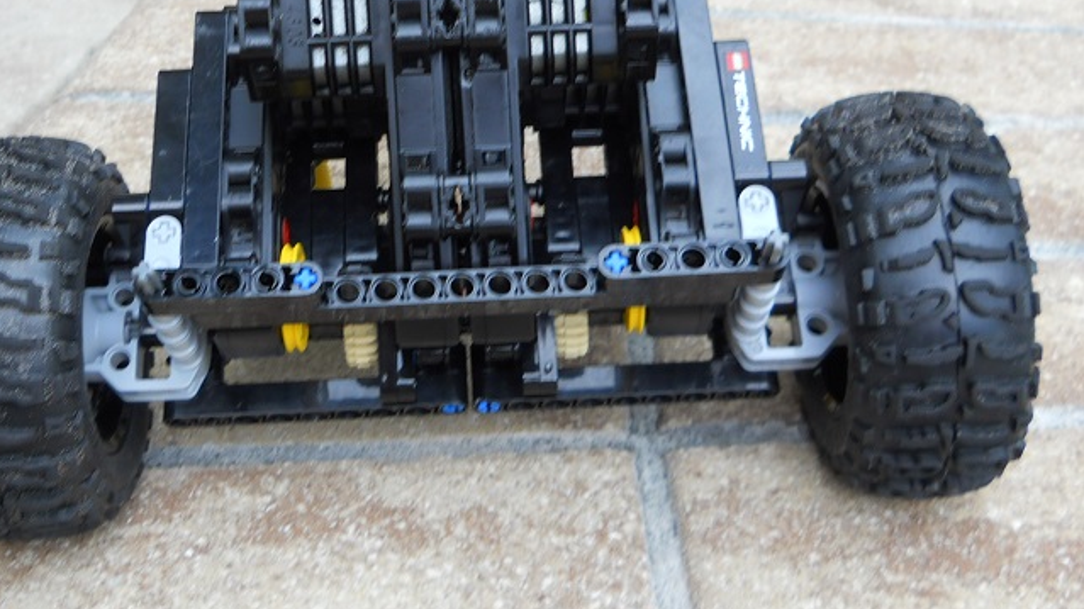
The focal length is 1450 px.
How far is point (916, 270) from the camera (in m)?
0.323
